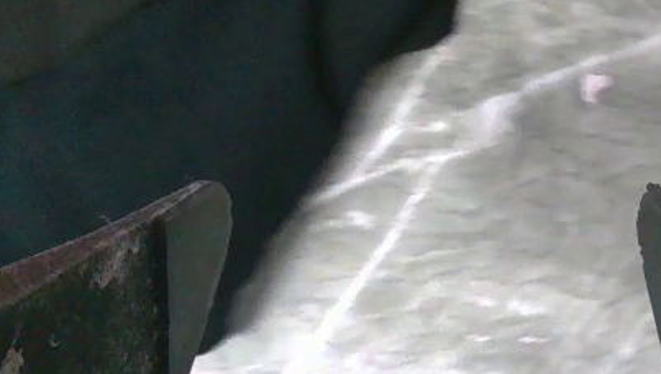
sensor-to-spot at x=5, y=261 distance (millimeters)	242
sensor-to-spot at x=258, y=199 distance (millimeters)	227
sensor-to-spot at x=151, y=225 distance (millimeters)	127
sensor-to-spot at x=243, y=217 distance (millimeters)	228
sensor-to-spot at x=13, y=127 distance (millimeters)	241
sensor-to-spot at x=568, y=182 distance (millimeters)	216
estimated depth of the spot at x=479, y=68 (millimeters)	227
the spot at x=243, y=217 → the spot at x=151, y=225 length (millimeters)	101
